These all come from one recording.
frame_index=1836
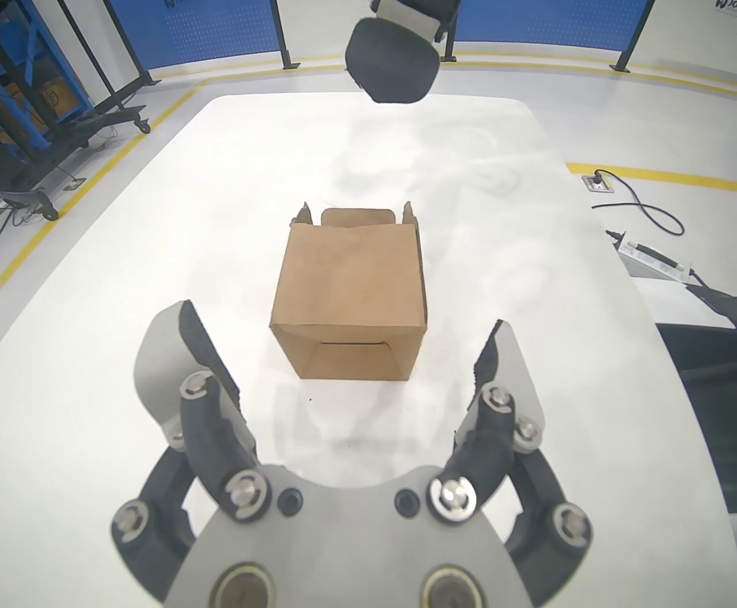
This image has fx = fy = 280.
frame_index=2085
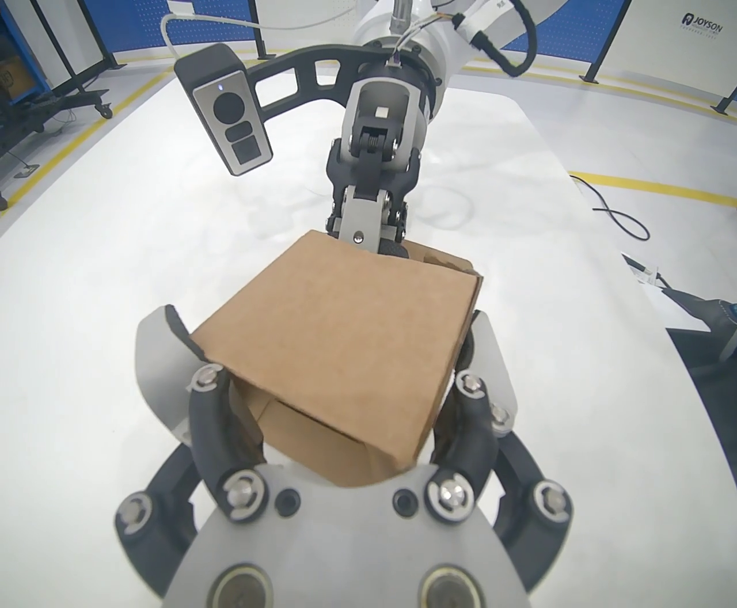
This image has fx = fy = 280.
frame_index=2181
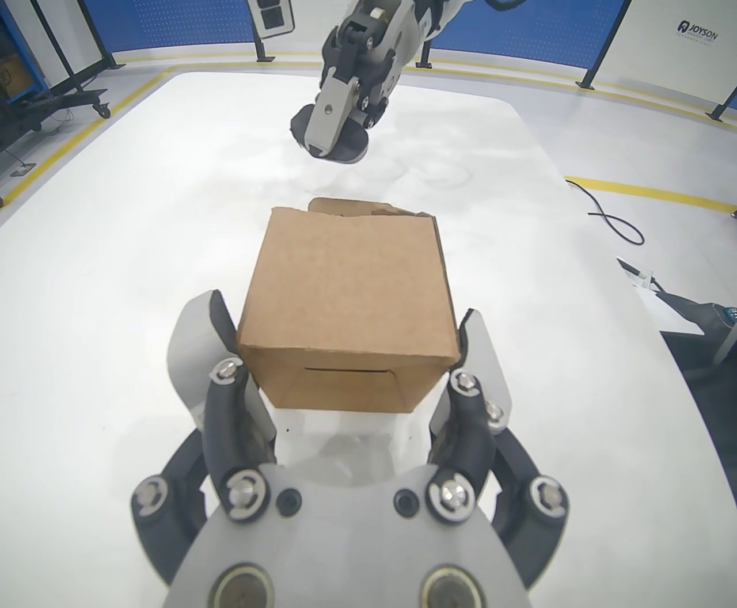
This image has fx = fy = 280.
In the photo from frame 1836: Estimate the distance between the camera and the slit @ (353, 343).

~0.151m

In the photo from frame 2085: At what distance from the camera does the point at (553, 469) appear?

~0.143m

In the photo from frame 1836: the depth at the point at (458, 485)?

~0.056m

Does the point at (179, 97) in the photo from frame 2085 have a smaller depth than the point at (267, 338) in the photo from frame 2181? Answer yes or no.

No

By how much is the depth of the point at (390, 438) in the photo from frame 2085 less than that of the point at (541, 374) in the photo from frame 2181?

0.097m

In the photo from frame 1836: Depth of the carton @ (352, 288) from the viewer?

~0.142m

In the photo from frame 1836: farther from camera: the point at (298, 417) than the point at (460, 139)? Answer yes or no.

No

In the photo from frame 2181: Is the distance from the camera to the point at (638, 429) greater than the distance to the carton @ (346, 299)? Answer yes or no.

Yes

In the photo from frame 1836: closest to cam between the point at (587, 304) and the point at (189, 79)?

The point at (587, 304)

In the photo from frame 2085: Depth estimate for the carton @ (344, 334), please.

~0.094m

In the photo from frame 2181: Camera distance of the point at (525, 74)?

~2.341m

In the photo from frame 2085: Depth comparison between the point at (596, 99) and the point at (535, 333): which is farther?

The point at (596, 99)

